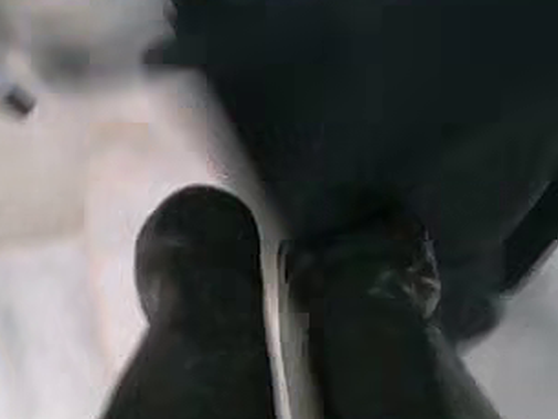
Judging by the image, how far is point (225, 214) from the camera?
102 mm

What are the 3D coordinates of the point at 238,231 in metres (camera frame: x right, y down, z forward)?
(-0.005, 0.003, 0.097)

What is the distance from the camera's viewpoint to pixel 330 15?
0.148 meters

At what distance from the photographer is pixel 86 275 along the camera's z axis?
811mm

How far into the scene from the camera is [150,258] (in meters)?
0.092

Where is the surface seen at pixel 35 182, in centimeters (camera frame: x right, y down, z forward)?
(-28.3, -3.1, 84.4)

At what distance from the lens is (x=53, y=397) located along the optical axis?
78.0 cm

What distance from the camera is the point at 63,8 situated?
35.26 inches

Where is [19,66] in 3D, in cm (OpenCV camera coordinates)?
(-31.6, -17.4, 88.3)

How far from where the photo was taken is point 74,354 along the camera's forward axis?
79.0 cm

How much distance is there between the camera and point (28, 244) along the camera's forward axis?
82.7 cm

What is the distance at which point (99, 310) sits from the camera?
31.49 inches
